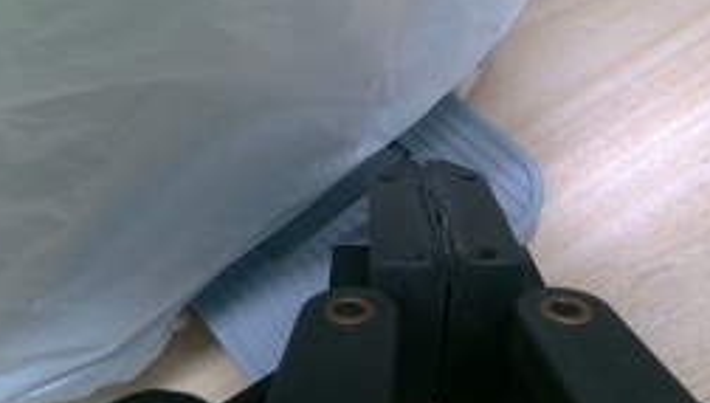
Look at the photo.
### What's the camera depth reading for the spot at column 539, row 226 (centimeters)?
About 12.4 cm

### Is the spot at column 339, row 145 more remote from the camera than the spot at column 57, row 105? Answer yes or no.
Yes

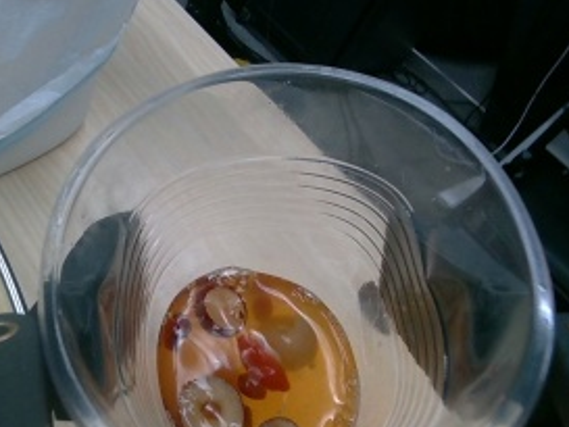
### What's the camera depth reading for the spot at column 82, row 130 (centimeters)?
About 34.5 cm

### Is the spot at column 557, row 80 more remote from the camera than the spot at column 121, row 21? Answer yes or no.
Yes

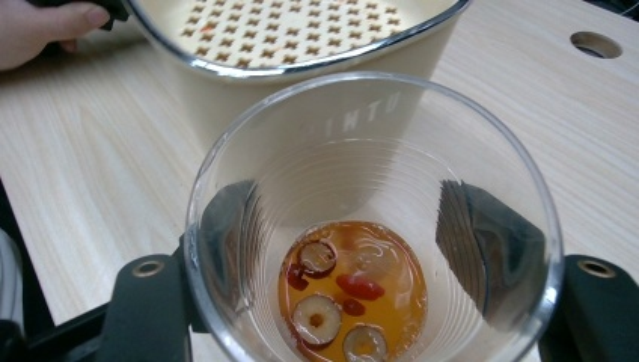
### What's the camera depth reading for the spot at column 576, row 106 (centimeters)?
About 28.9 cm

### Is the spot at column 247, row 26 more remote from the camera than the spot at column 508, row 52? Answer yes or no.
No

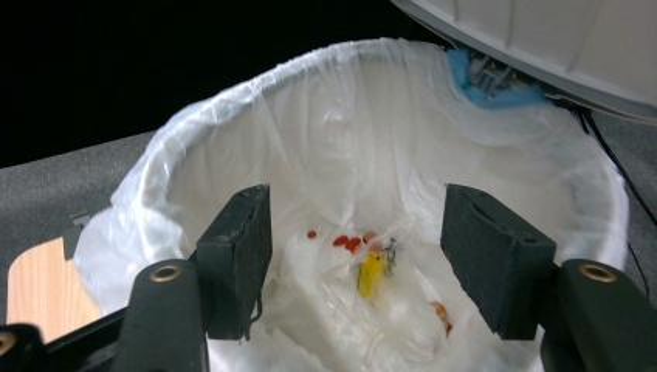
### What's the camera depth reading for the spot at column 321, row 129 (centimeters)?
About 25.4 cm

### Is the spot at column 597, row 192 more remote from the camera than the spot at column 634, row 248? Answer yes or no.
No

